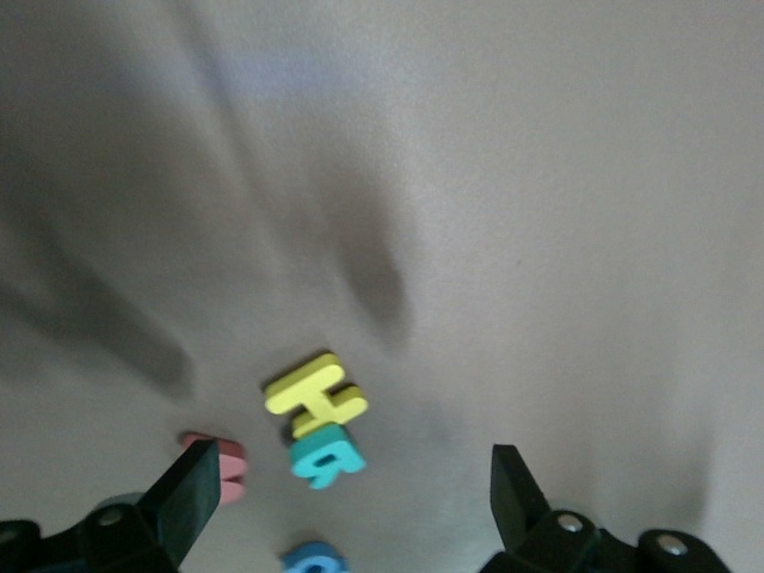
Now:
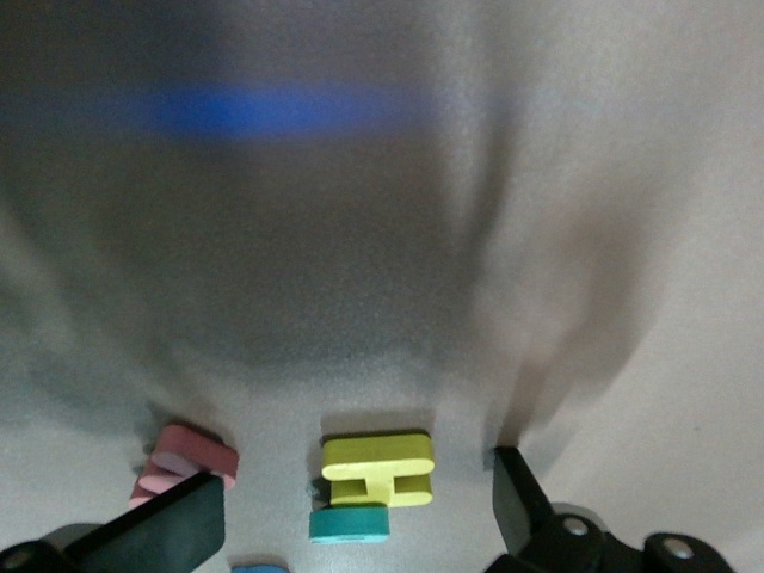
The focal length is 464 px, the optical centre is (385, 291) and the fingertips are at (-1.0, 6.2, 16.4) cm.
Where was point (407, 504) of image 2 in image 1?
[351, 415]
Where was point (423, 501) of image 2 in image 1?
[361, 408]
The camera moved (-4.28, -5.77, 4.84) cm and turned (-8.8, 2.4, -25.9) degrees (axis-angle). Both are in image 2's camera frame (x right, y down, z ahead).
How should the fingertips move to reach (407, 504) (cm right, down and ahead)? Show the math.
In image 1: (351, 415)
Lens distortion: small
With the camera's turn undone = (351, 415) rotated by (8.8, -2.4, 25.9) degrees = (299, 313)
Shift in y = 313 - 504 = -191 px
Pixels from centre = 313 - 291 = 22 px
Depth = (focal length · move down - pixels from centre · move ahead) / shift = (464 · (-5.77) - 22 · 4.84) / (-191) = (-2677.28 - 106.48) / (-191) = -2783.76 / (-191) = 14.6 cm
Right of the camera = (x - centre x) · depth / focal length = (407 - 385) · 14.6 / 464 = 0.7 cm
Down from the camera = (y - centre y) · depth / focal length = (504 - 291) · 14.6 / 464 = 6.7 cm
Offset = (right, down, depth) - fingertips = (0.7, 6.7, 14.6) - (-1.0, 6.2, 16.4) = (1.7, 0.5, -1.8) cm
Between the fingers? yes
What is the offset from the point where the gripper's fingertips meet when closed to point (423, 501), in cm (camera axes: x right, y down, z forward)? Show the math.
In image 1: (361, 408)
Lens distortion: small
With the camera's turn undone = (361, 408) rotated by (8.8, -2.4, 25.9) degrees = (311, 311)
Shift in y = 311 - 501 = -190 px
Pixels from centre = 311 - 291 = 20 px
Depth = (focal length · move down - pixels from centre · move ahead) / shift = (464 · (-5.77) - 20 · 4.84) / (-190) = (-2677.28 - 96.8) / (-190) = -2774.08 / (-190) = 14.6 cm
Right of the camera = (x - centre x) · depth / focal length = (423 - 385) · 14.6 / 464 = 1.2 cm
Down from the camera = (y - centre y) · depth / focal length = (501 - 291) · 14.6 / 464 = 6.6 cm
Offset = (right, down, depth) - fingertips = (1.2, 6.6, 14.6) - (-1.0, 6.2, 16.4) = (2.2, 0.4, -1.8) cm
Between the fingers? maybe
